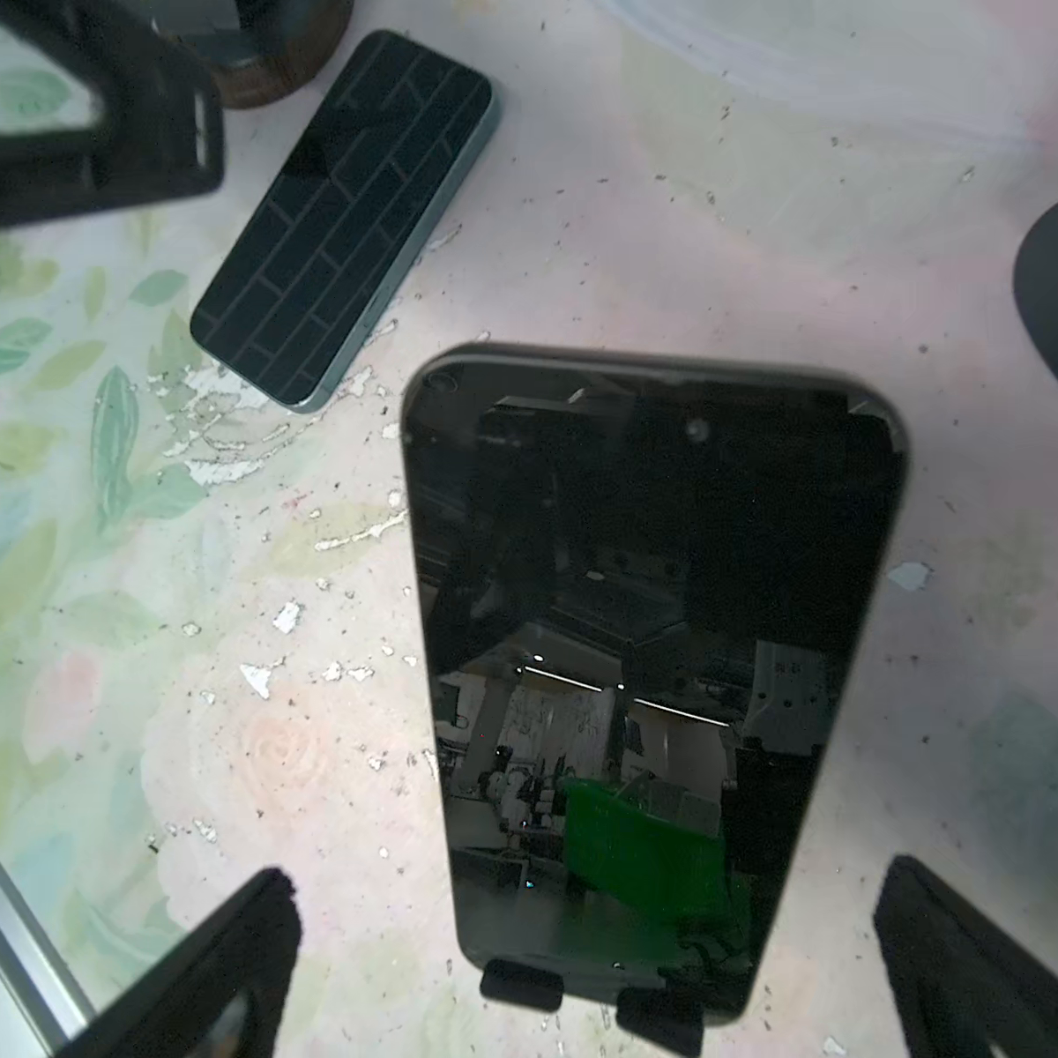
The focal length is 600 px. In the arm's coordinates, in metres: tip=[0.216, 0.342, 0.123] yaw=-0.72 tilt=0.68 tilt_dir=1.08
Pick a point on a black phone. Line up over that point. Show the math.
Black phone: at (325, 251)
Spot straight below the gripper: (628, 779)
Gap right in the image ~ -0.119 m
Gap up in the image ~ 0.190 m
Image right, in the arm's axes = (cos(yaw), sin(yaw)) = (cos(-0.72), sin(-0.72)) = (0.752, -0.659)
Image up, in the arm's axes = (-sin(yaw), cos(yaw)) = (0.659, 0.752)
Move = gap right * image right + gap up * image up = -0.119 * (0.752, -0.659) + 0.190 * (0.659, 0.752) = (0.036, 0.221) m
Target = tip + move = (0.216, 0.342) + (0.036, 0.221) = (0.252, 0.563) m
Distance to move = sqrt(0.036**2 + 0.221**2) = 0.224 m
Lined up before the move (within 0.02 m)? 0.224 >= 0.02, so no
